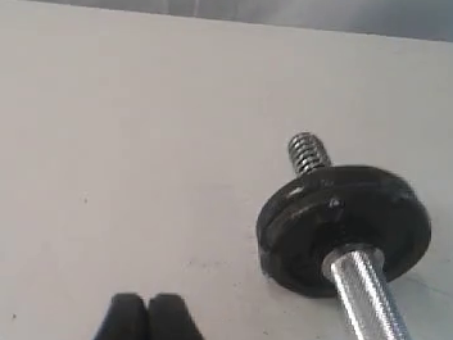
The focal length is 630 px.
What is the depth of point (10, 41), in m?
0.61
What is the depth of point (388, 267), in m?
0.36
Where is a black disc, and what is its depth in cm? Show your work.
Position in the image: (333, 207)
Edges: (260, 250), (422, 206)
Size in pixels = √((422 − 260)² + (250 − 206)²) = 168 px
Actual size ≈ 8.7 cm
Depth = focal length × actual size / size in pixels = 630 × 8.7 / 168 = 32.6 cm
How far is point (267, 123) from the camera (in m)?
0.54
